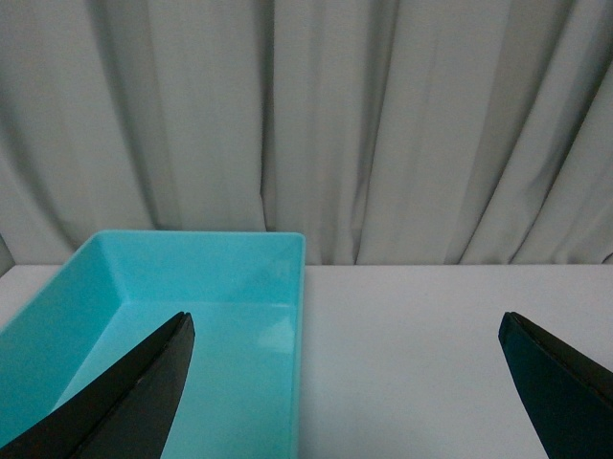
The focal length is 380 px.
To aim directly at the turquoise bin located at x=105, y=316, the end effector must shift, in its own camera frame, down.
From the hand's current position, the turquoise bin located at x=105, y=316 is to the left.
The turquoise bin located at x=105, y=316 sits 445mm from the camera.
